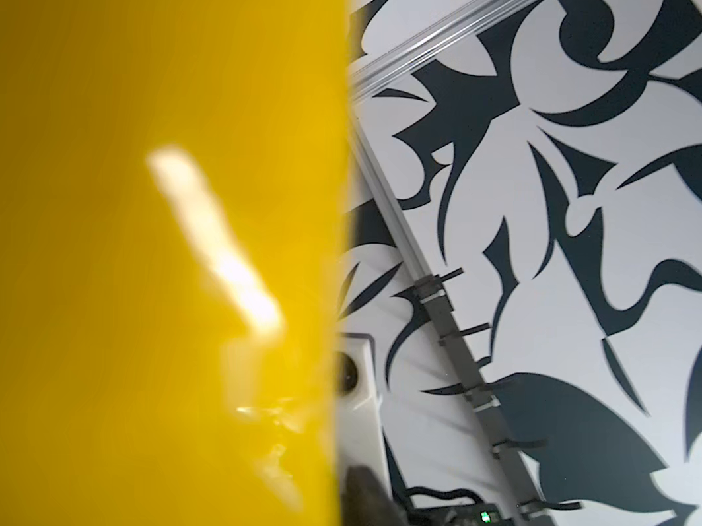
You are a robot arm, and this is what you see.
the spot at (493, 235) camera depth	71.0 centimeters
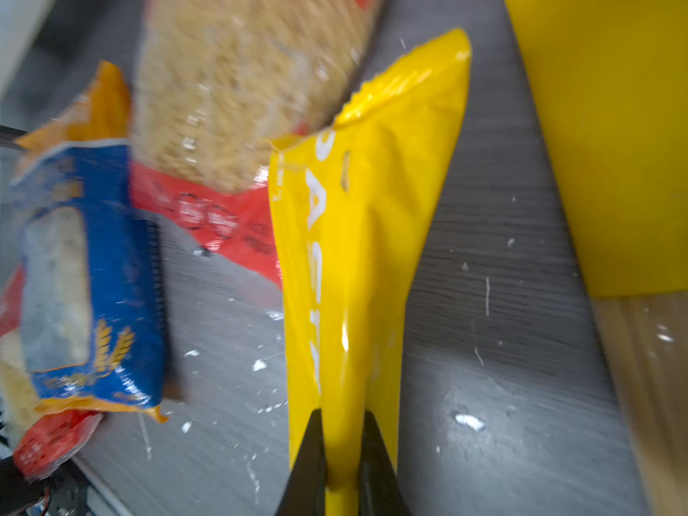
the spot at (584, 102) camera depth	9.9 centimeters
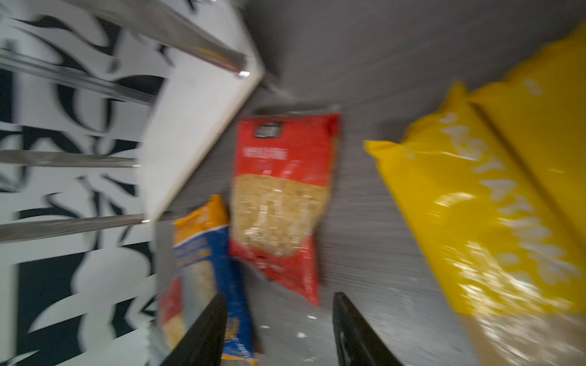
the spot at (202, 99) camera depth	34.3 centimeters
